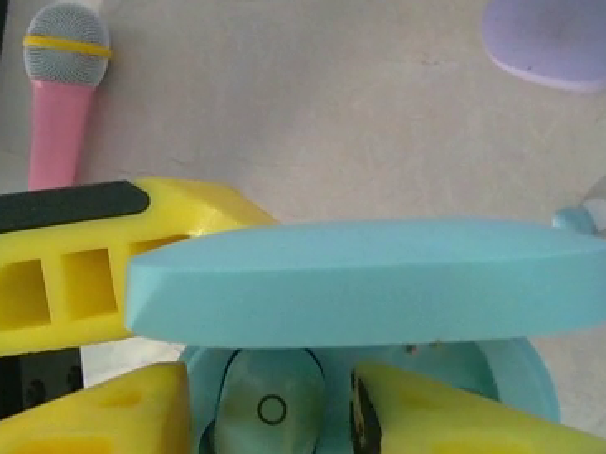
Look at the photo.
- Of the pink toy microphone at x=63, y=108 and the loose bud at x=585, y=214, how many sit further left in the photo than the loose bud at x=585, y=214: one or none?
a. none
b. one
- b
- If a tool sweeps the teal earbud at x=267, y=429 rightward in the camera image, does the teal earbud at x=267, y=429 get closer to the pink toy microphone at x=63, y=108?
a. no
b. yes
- a
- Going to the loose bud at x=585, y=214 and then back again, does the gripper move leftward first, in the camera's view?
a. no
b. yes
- a
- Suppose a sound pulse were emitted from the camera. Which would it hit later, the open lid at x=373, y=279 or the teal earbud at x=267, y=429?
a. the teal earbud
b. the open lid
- a
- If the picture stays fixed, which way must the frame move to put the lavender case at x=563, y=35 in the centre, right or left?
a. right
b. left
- a
